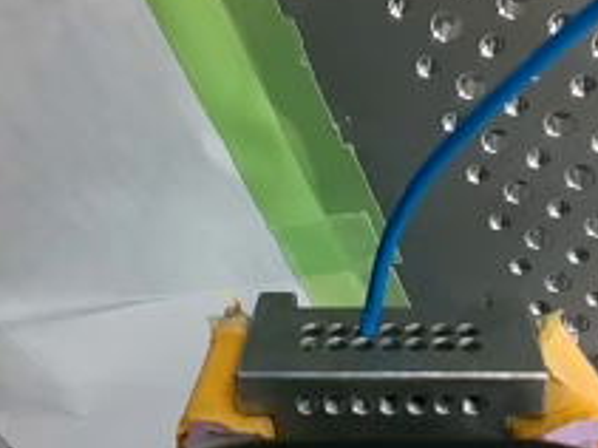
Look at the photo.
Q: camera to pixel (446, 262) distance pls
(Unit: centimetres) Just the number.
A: 29.6
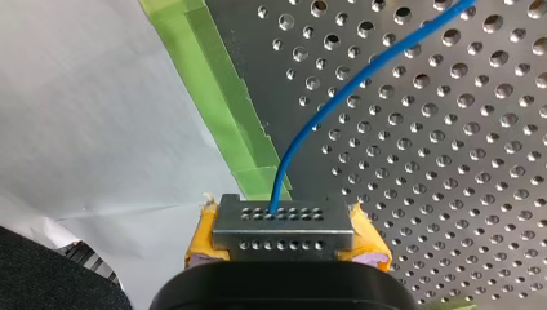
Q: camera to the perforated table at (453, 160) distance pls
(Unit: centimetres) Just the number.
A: 25.5
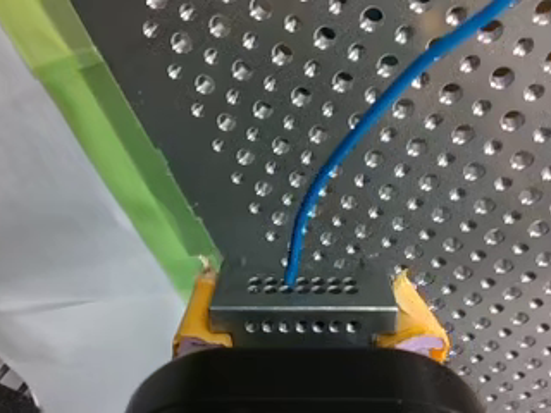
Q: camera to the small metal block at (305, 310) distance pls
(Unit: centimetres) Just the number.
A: 10.8
